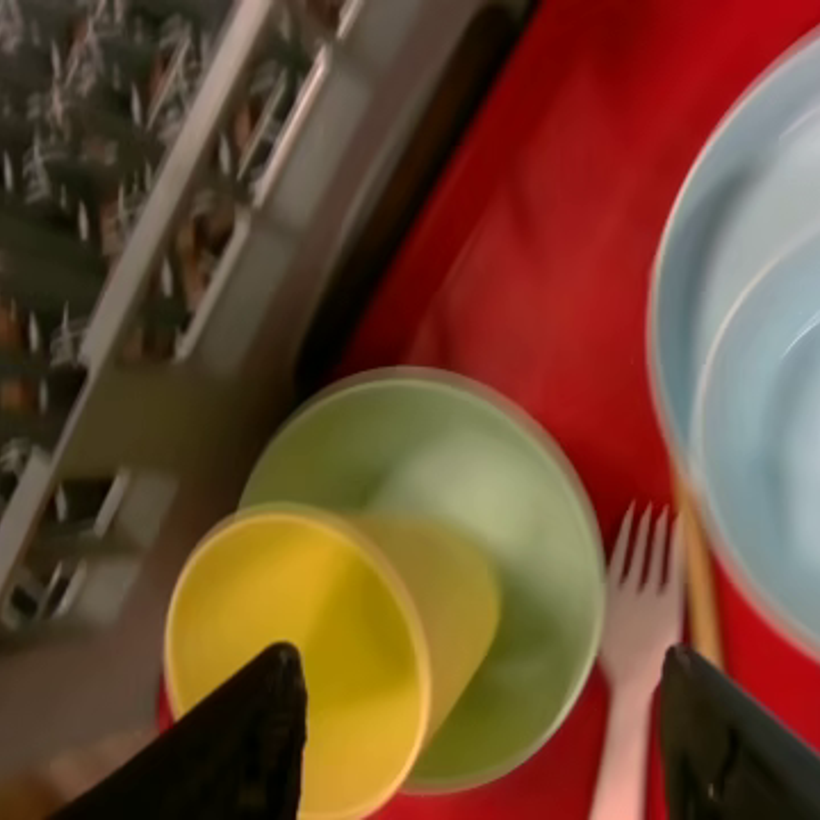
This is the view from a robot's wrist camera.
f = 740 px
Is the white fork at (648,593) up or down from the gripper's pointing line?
down
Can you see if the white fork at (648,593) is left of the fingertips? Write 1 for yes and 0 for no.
0
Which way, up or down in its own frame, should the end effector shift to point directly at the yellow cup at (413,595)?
down
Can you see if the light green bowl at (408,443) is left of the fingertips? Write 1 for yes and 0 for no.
1
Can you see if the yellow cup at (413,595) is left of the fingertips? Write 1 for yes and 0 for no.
1
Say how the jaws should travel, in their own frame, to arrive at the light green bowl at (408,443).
2.5 cm left; 4.2 cm down; 14.9 cm forward
